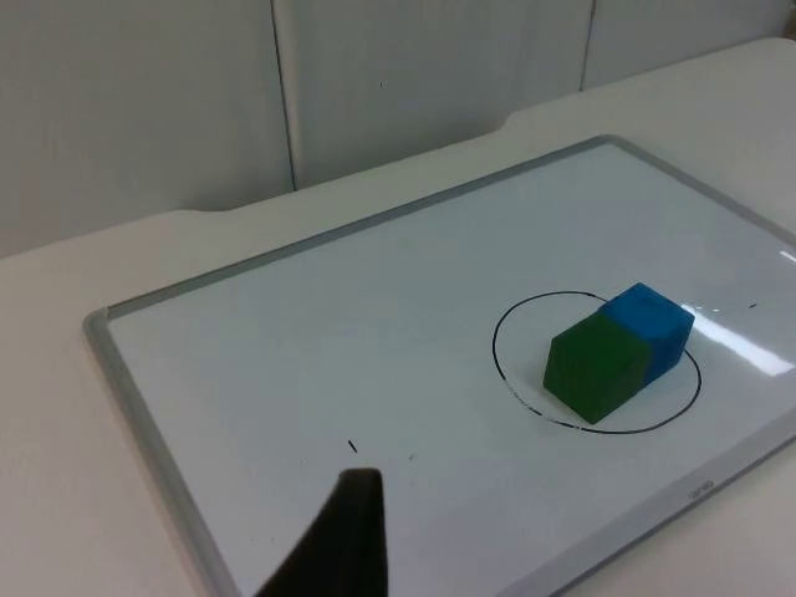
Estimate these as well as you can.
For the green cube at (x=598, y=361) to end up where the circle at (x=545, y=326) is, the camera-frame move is 1.6 cm to the left, 2.1 cm up and 10.2 cm forward.
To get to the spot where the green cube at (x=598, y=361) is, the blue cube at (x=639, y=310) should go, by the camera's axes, 3.8 cm to the left, 3.3 cm down and 3.8 cm back.
